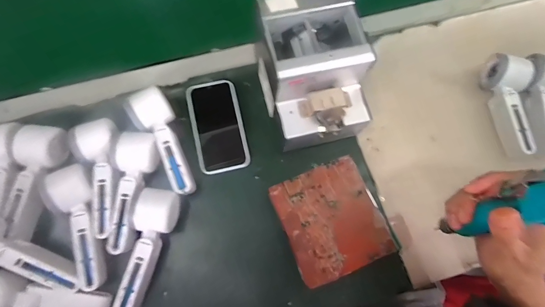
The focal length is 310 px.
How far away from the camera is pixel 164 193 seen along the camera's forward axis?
1.395 ft

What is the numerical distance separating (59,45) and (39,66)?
0.099 m

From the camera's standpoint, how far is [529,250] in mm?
290

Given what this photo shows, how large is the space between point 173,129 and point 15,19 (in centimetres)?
79.8

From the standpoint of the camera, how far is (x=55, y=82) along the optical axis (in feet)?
3.318

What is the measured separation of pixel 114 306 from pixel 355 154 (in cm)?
38.8

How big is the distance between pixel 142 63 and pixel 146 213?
1.008 m

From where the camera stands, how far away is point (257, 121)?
0.491 metres

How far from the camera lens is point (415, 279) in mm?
450

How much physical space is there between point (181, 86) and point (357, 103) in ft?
0.898

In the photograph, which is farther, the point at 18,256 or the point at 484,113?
the point at 484,113

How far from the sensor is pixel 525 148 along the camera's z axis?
18.37 inches

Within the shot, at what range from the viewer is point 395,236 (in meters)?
0.458

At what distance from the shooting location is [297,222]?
425 millimetres

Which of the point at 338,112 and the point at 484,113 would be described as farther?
the point at 484,113

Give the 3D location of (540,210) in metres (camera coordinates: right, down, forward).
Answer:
(0.214, 0.045, 0.252)

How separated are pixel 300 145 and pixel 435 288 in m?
0.395

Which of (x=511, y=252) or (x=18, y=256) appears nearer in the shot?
(x=511, y=252)

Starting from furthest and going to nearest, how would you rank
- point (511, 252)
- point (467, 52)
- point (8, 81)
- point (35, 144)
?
point (8, 81) → point (467, 52) → point (35, 144) → point (511, 252)

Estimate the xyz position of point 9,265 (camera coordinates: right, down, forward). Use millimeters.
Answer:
(-305, 130, 364)

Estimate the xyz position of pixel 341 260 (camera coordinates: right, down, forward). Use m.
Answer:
(0.090, 0.140, 0.414)

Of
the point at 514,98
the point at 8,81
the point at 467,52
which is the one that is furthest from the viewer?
the point at 8,81

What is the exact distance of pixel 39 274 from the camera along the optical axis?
0.377m
